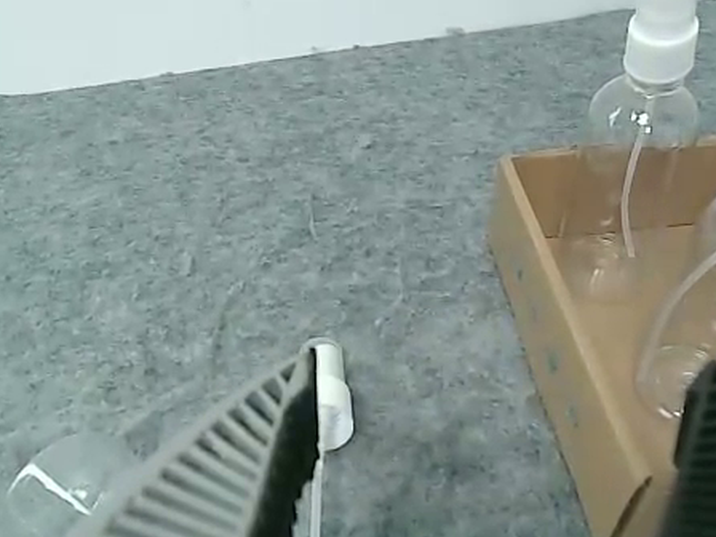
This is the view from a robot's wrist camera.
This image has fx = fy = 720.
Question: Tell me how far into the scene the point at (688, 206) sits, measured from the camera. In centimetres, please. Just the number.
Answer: 33.5

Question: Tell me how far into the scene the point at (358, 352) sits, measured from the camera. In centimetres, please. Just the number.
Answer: 30.4

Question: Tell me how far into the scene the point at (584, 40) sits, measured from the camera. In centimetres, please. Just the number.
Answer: 50.9

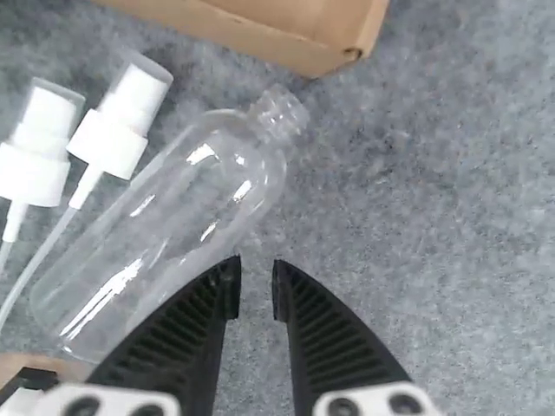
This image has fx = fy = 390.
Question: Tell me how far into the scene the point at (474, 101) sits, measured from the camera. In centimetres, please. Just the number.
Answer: 17.5

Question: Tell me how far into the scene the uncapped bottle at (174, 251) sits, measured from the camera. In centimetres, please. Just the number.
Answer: 16.6

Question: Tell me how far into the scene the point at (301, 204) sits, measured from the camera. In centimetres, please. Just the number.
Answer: 17.2

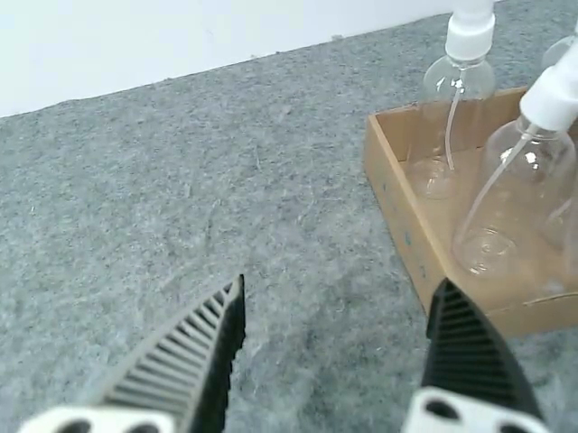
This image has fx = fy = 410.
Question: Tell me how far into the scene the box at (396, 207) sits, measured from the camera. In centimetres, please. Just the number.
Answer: 25.9

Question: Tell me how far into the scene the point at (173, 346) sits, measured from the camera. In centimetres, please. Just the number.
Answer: 9.2

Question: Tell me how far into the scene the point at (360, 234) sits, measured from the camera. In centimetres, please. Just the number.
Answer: 28.7

